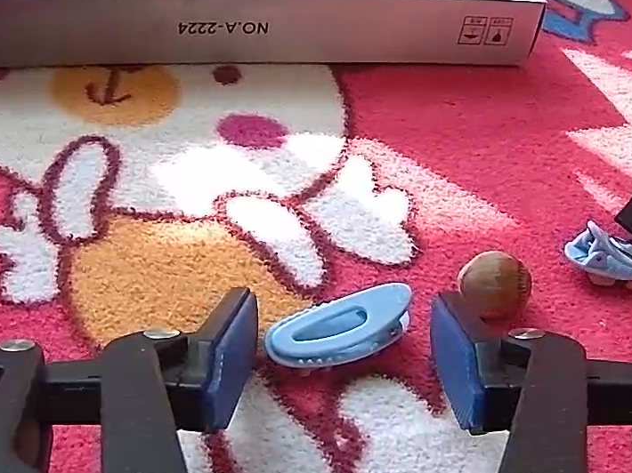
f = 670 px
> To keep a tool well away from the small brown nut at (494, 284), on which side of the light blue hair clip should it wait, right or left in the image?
left
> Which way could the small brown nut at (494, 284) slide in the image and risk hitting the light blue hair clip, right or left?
left
